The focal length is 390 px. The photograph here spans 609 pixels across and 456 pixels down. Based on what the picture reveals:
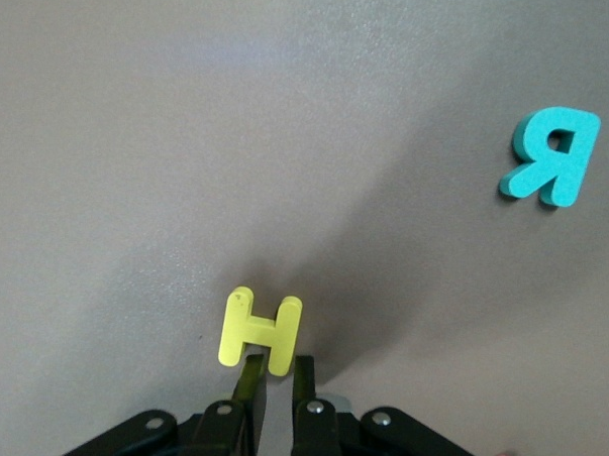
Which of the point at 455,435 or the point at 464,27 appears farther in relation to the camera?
the point at 455,435

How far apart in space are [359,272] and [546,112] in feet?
0.294

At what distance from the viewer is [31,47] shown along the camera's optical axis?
5.86 inches

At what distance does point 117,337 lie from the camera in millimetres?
165

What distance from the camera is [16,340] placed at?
167mm

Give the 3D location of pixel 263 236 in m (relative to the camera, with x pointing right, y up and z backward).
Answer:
(-0.016, -0.003, -0.156)

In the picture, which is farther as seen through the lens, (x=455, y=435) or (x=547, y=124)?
(x=455, y=435)

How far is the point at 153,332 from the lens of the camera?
0.164m

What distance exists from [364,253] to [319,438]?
0.247 feet

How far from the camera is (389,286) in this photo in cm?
15.7

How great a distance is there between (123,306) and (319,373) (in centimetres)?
8.7

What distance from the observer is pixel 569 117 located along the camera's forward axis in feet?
0.454

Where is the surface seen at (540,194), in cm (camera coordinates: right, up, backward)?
(9.0, 1.3, -14.9)

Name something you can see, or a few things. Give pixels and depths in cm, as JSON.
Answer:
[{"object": "teal letter", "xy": [550, 155], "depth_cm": 14.0}]

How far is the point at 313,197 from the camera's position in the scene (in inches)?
6.03

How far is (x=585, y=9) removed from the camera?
0.140 metres

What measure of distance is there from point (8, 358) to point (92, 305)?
0.047 metres
